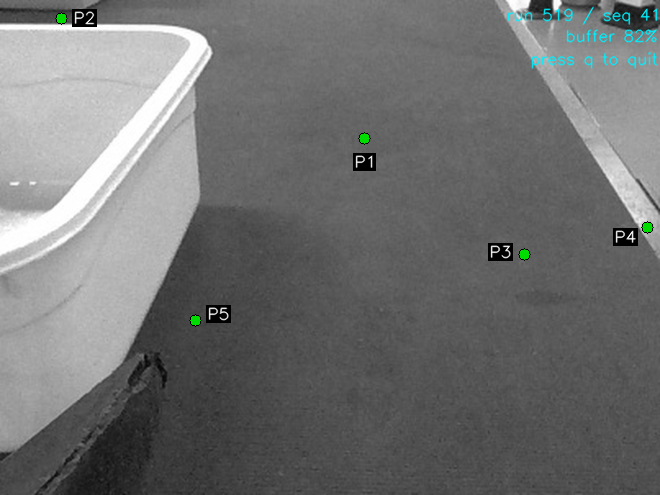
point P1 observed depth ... 70.7 centimetres
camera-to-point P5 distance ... 45.0 centimetres
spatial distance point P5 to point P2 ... 91.2 centimetres
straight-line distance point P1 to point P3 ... 26.2 centimetres
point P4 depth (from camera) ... 53.8 centimetres
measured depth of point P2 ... 114.9 centimetres
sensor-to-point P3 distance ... 50.8 centimetres
